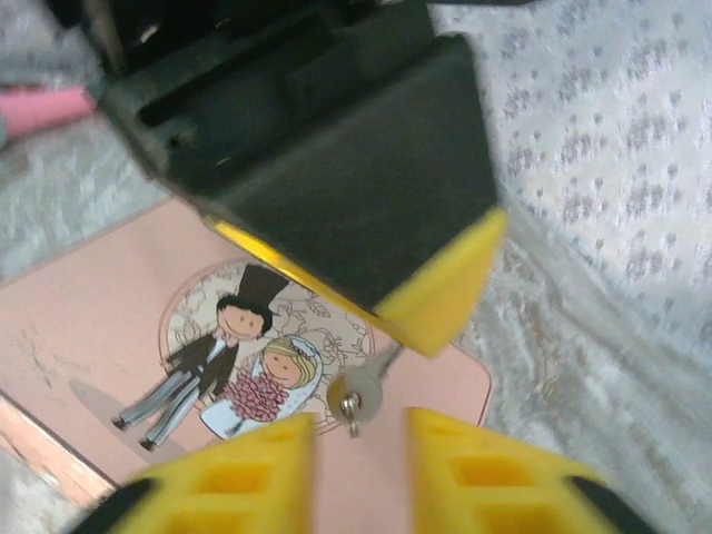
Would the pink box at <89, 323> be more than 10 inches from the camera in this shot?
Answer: nope
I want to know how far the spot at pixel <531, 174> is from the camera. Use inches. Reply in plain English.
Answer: Its depth is about 26.5 inches.
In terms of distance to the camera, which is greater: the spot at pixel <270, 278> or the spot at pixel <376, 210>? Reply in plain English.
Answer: the spot at pixel <270, 278>
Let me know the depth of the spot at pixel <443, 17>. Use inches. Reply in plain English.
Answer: I'd estimate 28.7 inches.
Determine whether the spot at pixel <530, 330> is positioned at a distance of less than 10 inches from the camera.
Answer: nope
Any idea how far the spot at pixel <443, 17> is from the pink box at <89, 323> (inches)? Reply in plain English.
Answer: About 29.1 inches apart.
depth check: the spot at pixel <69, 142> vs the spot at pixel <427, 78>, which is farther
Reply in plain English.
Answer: The spot at pixel <69, 142> is farther.
